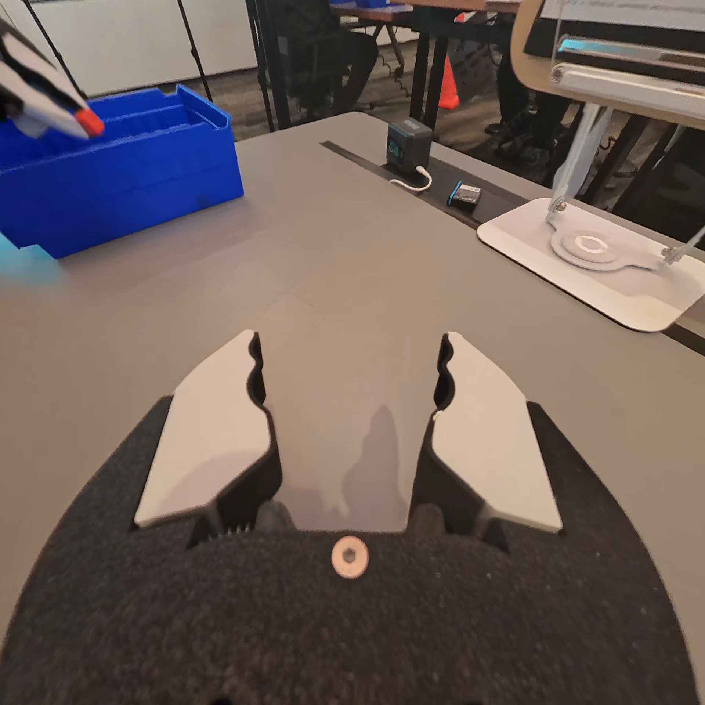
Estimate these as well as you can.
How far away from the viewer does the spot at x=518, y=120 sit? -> 200.3 cm.
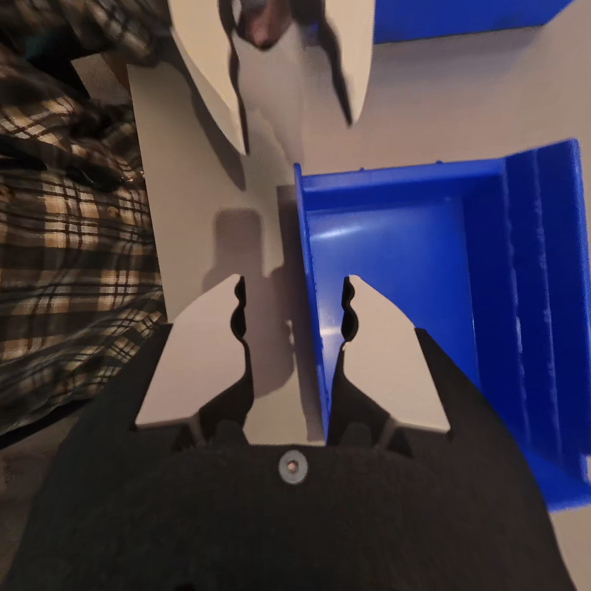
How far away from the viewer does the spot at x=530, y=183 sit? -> 21.7 cm.
